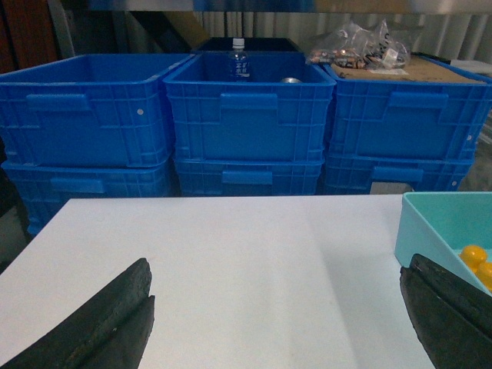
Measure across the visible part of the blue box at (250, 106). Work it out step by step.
True size ≈ 28.8 cm
Endpoints: (172, 106), (327, 106)
Size in pixels = 327 − 172 = 155 px
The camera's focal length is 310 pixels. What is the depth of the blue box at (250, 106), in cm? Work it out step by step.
Distance from the camera = focal length × true size / size in pixels = 310 × 28.8 / 155 = 57.6 cm
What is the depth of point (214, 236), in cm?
51.0
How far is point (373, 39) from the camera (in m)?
0.77
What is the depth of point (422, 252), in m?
0.39
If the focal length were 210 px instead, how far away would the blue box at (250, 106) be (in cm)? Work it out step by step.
Distance from the camera = focal length × true size / size in pixels = 210 × 28.8 / 155 = 39.0 cm
